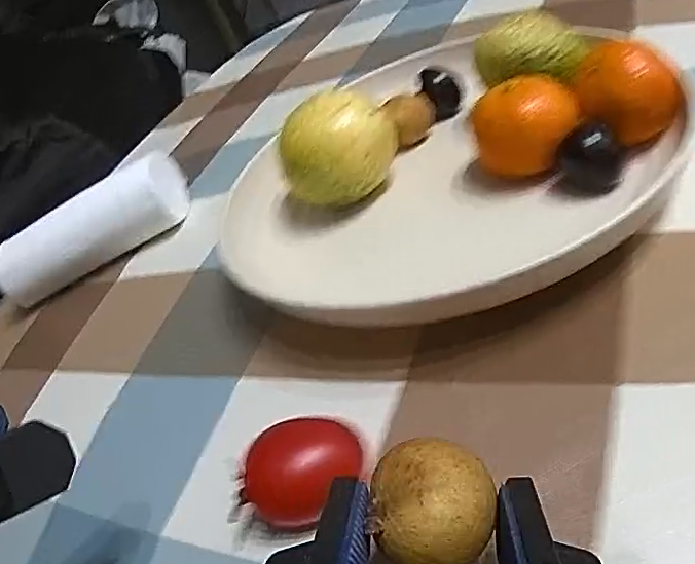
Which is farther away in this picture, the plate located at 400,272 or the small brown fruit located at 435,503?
plate
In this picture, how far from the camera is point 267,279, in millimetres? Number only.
237
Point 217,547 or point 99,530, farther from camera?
point 99,530
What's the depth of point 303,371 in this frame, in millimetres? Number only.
215
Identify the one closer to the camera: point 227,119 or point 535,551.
point 535,551
